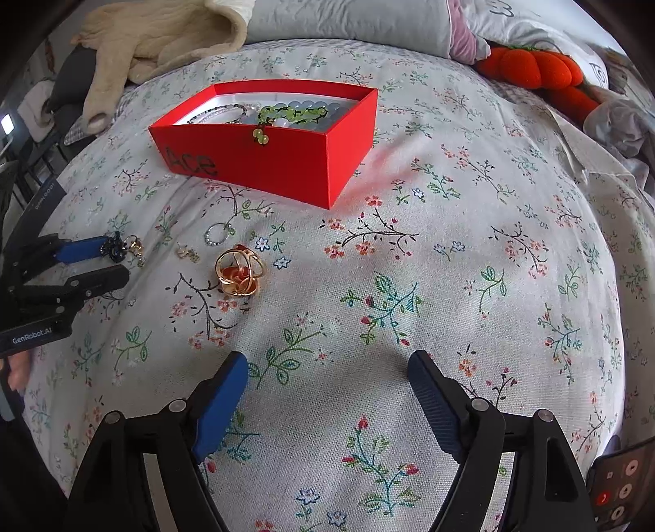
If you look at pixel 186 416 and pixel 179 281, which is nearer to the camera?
pixel 186 416

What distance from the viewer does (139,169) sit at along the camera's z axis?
20.1cm

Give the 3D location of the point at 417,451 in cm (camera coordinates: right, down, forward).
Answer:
(4.0, 7.5, 9.3)

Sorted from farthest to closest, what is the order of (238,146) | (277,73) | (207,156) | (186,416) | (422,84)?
(277,73)
(422,84)
(207,156)
(238,146)
(186,416)

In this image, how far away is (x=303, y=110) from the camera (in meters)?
0.152

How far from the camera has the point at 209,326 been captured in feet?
0.404

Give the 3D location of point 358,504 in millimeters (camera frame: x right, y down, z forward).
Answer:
(13, 96, 81)

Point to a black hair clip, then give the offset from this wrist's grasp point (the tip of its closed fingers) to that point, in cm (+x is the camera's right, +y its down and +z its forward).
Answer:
[114,248], offset (-17.5, -6.9, 1.9)

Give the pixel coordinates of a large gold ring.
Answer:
(240, 272)

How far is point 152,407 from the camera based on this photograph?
0.097 metres

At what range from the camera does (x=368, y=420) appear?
0.101 meters

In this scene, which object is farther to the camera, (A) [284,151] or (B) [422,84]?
(B) [422,84]

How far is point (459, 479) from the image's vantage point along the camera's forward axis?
0.044 meters

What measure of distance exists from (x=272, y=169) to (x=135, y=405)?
16.3cm

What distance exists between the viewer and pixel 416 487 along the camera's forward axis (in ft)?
0.276

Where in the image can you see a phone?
[622,487]

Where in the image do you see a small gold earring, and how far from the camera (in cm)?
(188, 252), 14.4 cm

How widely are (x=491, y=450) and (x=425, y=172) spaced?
186 millimetres

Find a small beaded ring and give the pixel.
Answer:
(216, 234)

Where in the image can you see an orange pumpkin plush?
(528, 67)

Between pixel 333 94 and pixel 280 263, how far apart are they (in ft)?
0.477

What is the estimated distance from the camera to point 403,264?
13.9 cm

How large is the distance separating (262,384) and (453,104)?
16.18 inches
